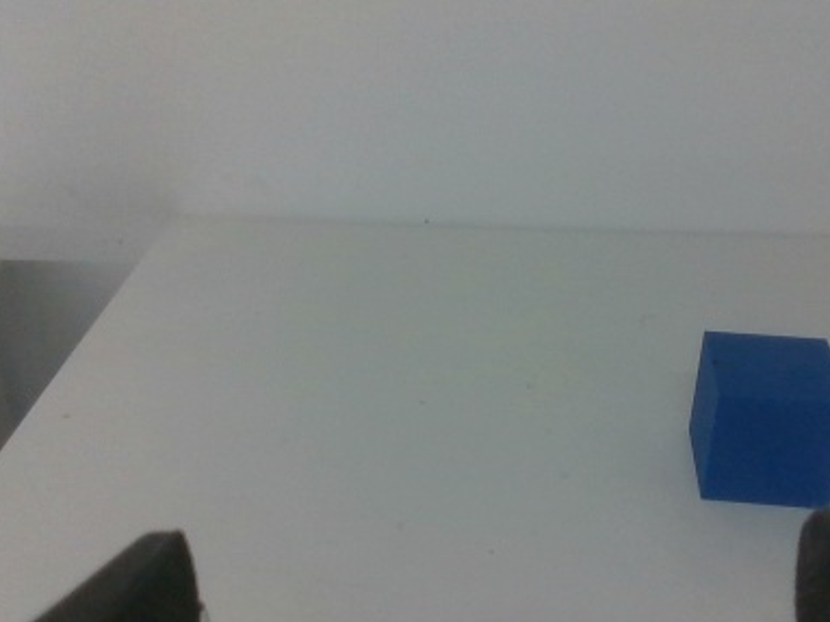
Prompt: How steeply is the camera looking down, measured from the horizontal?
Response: 28°

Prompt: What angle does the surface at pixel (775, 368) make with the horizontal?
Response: 0°

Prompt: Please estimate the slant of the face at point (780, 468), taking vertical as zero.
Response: 4°

